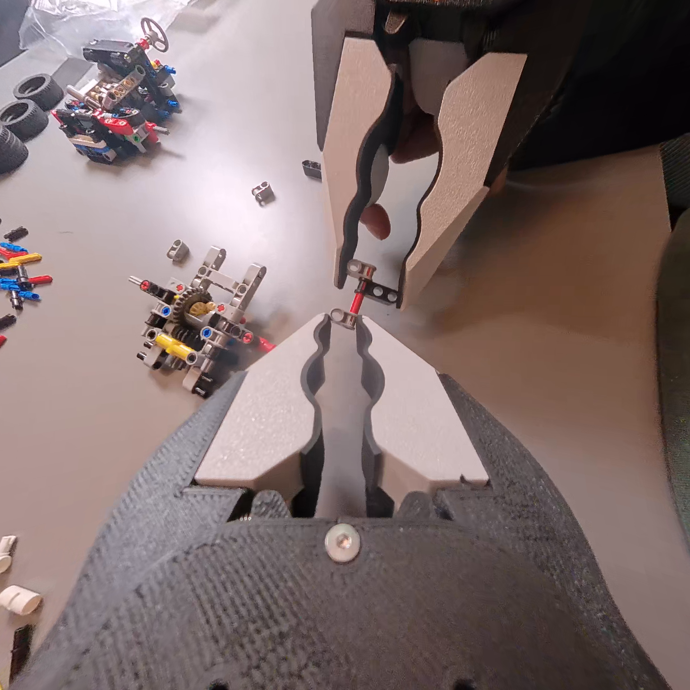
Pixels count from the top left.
1. Please give distance of the grey connector at pixel (344, 317) from the geared lego subassembly at pixel (198, 321).
88mm
2. Measured from the camera, is pixel (425, 494) farther than the grey connector at pixel (344, 317)?
no
3. What's the distance to pixel (689, 58) from the camera position?
175mm
4. From where this photo was taken, how far away is the geared lego subassembly at pixel (198, 321)?
170mm
5. If you measured straight from pixel (349, 347) to pixel (425, 494) with a ruler, what would you get?
121mm
6. Tell me how far into the scene pixel (349, 347) sits, measured from the camera.
178mm
7. Range to pixel (271, 160)?
249mm
